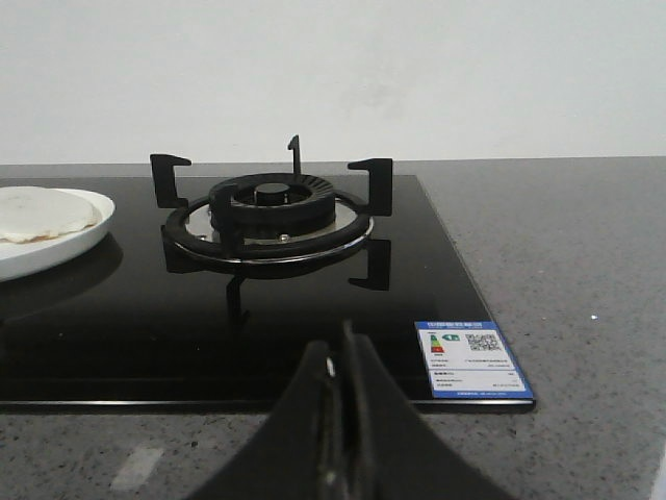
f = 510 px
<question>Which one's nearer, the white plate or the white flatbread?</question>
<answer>Between the white plate and the white flatbread, the one closer to the camera is the white plate.</answer>
